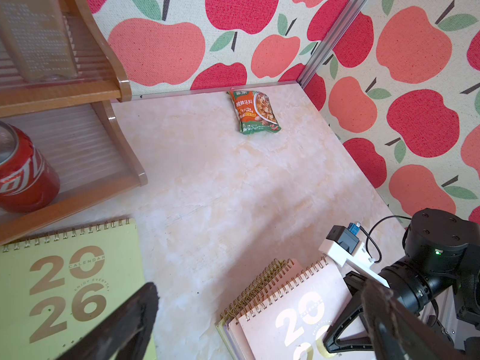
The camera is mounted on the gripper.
<question>Q: in the gripper frame, how should the end effector translate to align with the red can at (19, 160)?</question>
<answer>left 227 millimetres, up 14 millimetres</answer>
<question>I want to know the distance between the gripper fingertips and the yellow-green calendar at (51, 283).</question>
<answer>293 millimetres</answer>
<question>How much further along its pointing direction must the tool tip go to reach the level of the red can at (19, 160)?</question>
<answer>116 millimetres</answer>
